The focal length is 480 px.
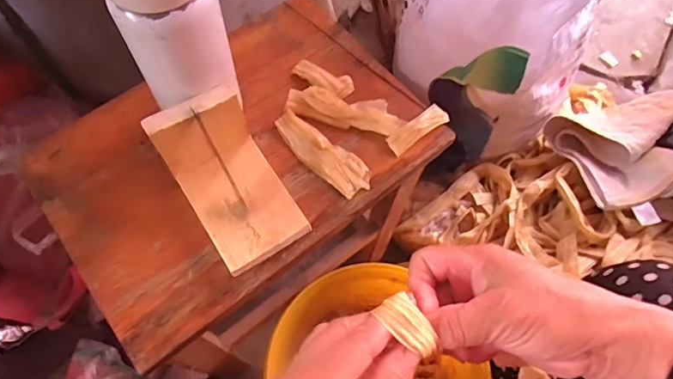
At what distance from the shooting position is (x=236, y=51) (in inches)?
19.23

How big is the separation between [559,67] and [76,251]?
2.088 feet

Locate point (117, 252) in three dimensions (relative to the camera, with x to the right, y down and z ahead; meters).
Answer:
(-0.188, 0.054, 0.404)

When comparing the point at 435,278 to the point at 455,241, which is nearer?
the point at 435,278

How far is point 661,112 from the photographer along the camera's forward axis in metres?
0.74

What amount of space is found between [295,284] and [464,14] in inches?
14.58

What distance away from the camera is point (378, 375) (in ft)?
0.83

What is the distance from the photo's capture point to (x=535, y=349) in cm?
26.1

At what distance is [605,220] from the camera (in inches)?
28.50

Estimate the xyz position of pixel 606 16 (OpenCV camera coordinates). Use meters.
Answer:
(0.580, -0.371, 1.052)

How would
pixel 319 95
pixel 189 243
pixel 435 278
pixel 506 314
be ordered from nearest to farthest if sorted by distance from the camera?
pixel 506 314 < pixel 435 278 < pixel 189 243 < pixel 319 95

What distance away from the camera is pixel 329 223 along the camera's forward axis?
1.363 ft

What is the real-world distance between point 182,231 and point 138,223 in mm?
41

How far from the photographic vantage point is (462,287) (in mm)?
297

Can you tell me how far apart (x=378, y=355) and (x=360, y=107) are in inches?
10.00

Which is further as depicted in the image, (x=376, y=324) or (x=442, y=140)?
(x=442, y=140)

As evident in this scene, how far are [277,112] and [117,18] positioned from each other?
0.568 feet

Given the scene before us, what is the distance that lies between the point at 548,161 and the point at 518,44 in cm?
28.7

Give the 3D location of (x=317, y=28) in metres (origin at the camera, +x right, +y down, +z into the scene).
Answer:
(-0.021, -0.169, 0.505)

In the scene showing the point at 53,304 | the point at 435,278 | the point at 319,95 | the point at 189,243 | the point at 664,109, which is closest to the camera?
the point at 435,278

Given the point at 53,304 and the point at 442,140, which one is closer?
the point at 442,140

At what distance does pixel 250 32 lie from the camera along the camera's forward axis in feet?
1.64

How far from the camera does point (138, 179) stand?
42.9 centimetres
